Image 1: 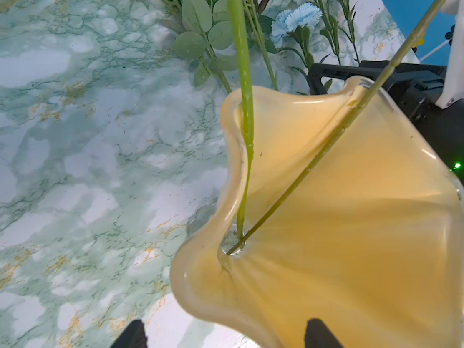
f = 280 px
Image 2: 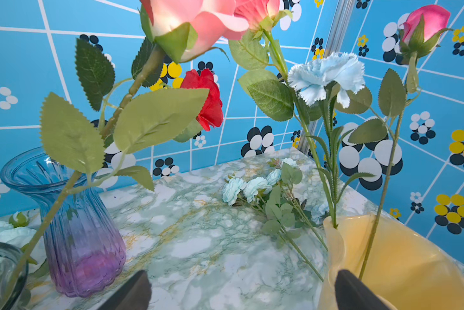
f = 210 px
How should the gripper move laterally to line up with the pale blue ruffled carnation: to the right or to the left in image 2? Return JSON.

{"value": "right"}

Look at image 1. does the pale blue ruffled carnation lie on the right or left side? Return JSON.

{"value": "right"}

